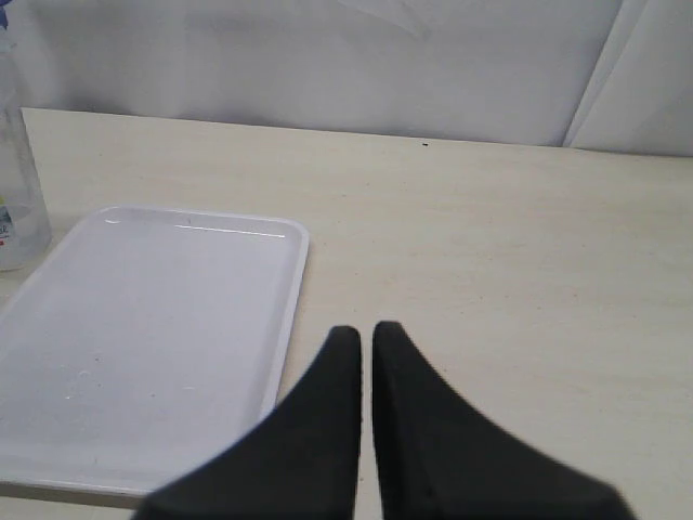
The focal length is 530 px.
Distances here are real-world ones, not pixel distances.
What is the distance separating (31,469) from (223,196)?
301 millimetres

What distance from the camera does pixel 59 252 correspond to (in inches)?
16.79

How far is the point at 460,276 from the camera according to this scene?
448mm

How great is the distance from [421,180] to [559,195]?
14.8 cm

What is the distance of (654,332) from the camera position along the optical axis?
1.354 feet

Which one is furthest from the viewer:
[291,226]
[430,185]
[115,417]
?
[430,185]

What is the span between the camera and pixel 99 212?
0.471m

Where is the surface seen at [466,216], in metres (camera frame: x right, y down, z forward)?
(0.120, -0.022, 0.531)

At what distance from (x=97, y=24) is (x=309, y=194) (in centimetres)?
33.5

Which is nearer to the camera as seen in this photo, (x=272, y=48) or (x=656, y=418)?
(x=656, y=418)

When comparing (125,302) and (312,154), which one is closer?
(125,302)

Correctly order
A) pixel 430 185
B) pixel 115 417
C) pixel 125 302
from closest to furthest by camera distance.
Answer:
pixel 115 417, pixel 125 302, pixel 430 185

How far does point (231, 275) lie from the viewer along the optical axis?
1.390 ft

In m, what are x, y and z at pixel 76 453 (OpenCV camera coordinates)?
(-0.143, 0.114, 0.286)

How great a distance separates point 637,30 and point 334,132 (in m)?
0.364

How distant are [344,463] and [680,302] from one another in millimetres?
472

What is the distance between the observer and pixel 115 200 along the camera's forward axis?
0.505 meters

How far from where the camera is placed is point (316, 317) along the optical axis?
39.4 cm

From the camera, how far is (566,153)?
0.673m

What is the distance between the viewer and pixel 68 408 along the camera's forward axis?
1.018 ft

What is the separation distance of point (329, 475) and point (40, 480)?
27.4 cm

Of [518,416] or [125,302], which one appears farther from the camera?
[125,302]

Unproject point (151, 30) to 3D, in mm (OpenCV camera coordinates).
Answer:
(-227, -243, 630)
